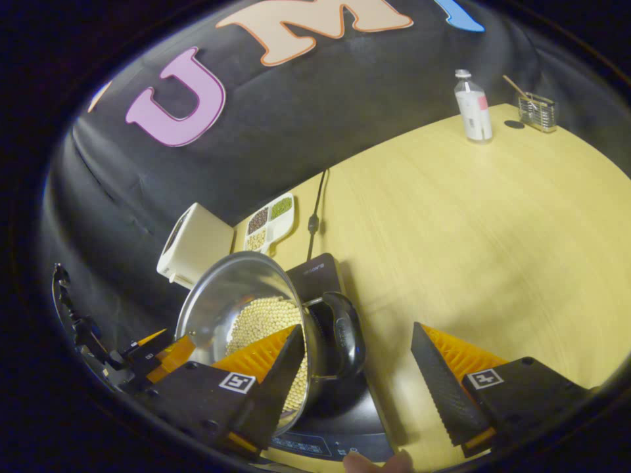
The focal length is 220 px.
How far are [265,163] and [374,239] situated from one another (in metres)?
0.384

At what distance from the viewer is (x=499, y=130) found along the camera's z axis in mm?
304

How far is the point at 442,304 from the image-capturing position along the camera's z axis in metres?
0.223

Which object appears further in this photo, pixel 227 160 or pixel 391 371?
pixel 227 160

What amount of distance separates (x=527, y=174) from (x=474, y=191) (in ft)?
0.442

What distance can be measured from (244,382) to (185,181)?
0.647m

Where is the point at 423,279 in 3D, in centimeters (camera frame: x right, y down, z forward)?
(14.9, 6.9, 25.9)

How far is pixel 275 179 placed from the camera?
583 millimetres

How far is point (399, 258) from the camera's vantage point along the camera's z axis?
0.991 ft

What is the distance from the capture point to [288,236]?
1.612ft

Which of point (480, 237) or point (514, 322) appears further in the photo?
point (480, 237)

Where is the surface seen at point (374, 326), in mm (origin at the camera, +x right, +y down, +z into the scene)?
(78, 145, 262)

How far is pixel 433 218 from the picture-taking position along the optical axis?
11.97 inches

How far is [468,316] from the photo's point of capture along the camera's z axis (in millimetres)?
191

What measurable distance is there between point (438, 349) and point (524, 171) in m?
0.412

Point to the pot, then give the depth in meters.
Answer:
(224, 296), 0.311 meters

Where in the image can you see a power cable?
(313,220)

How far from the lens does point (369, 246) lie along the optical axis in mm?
348

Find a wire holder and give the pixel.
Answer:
(538, 111)

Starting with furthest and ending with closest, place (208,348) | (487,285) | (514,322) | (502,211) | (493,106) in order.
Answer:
(493,106) > (208,348) > (502,211) > (487,285) > (514,322)

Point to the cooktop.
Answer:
(328, 407)

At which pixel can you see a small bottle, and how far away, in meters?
(473, 109), 0.246 meters
